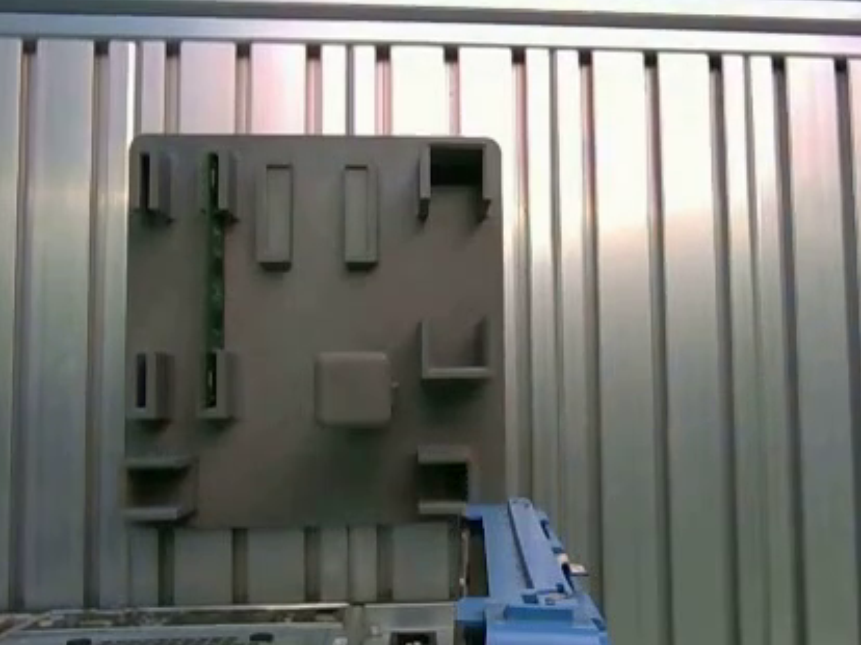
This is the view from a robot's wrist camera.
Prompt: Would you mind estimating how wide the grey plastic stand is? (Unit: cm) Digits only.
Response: 20.4

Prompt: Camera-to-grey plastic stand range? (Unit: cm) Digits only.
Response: 45.0

